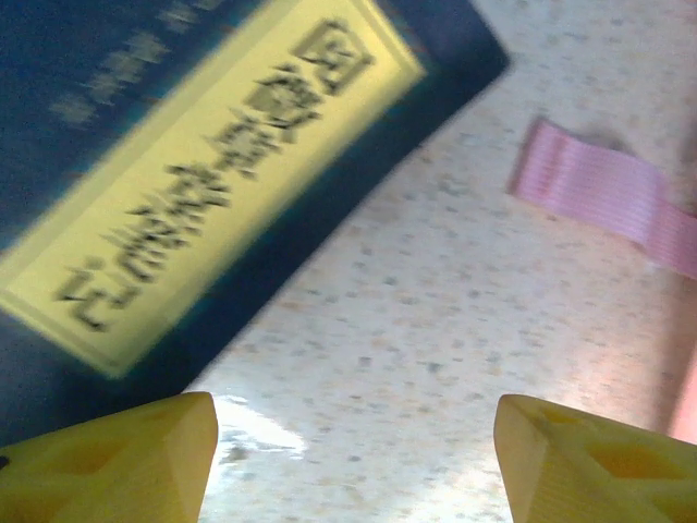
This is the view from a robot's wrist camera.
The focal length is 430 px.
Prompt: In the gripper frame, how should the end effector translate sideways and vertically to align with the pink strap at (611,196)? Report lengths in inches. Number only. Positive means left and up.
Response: [-3.5, 1.0]

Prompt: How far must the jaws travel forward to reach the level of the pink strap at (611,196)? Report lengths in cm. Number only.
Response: 7.4

